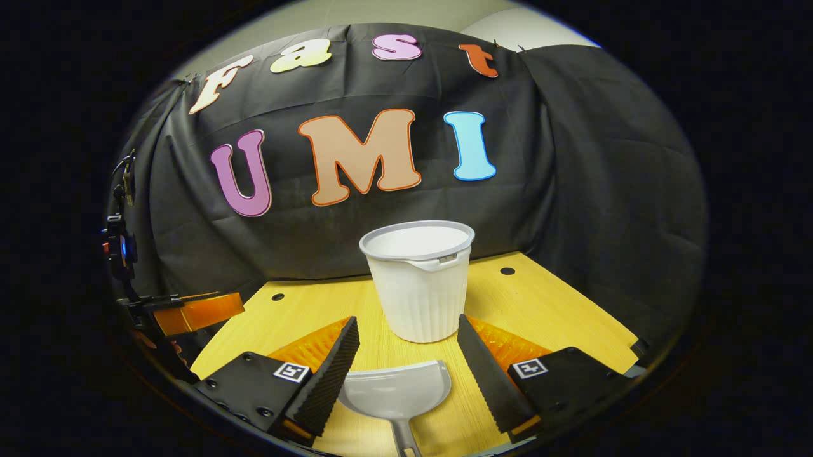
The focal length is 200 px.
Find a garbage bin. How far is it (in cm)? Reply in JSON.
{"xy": [419, 285], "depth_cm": 32.2}
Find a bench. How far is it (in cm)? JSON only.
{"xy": [540, 311], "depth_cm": 41.0}
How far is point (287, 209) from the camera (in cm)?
58.9
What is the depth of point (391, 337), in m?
0.429
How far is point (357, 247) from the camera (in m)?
0.683
